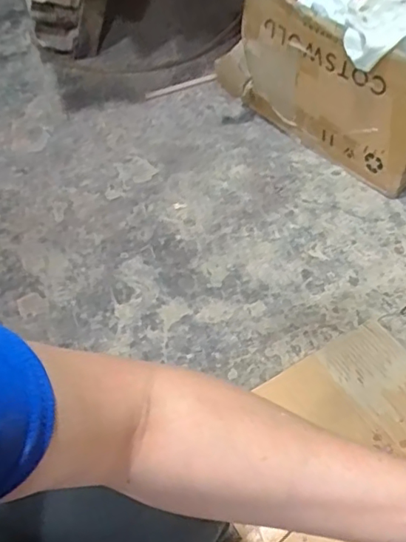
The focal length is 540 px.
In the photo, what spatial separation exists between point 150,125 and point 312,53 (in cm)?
37.8

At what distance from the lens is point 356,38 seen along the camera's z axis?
91.1 centimetres

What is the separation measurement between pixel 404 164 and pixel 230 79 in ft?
1.263

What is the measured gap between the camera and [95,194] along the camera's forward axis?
3.444ft

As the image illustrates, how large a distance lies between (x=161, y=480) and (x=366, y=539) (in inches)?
5.15

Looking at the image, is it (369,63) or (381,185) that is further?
(381,185)

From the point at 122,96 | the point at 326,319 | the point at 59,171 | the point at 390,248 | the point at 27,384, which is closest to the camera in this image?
the point at 27,384

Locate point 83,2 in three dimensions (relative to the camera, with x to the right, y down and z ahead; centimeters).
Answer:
(-24.3, -55.3, 122.3)

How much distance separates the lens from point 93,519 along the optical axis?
0.346m

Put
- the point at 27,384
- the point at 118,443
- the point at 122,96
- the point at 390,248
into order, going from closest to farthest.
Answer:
the point at 27,384, the point at 118,443, the point at 390,248, the point at 122,96

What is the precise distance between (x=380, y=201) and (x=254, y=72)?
0.376 m

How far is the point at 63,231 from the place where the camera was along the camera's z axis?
991 millimetres

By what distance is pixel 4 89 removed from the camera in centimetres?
122.7

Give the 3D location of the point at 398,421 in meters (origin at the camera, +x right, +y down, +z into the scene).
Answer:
(0.271, 0.210, 0.718)

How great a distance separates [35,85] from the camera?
4.000 ft

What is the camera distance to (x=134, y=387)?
11.85 inches

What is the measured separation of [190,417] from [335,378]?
515 mm

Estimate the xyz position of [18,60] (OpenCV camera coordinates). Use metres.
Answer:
(-0.406, -0.464, 1.311)

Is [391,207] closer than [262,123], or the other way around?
[391,207]

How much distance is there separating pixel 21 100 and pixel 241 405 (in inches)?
42.21

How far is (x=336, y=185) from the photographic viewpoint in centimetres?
105.1

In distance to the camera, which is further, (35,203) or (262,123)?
(262,123)

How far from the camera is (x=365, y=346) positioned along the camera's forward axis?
2.634ft
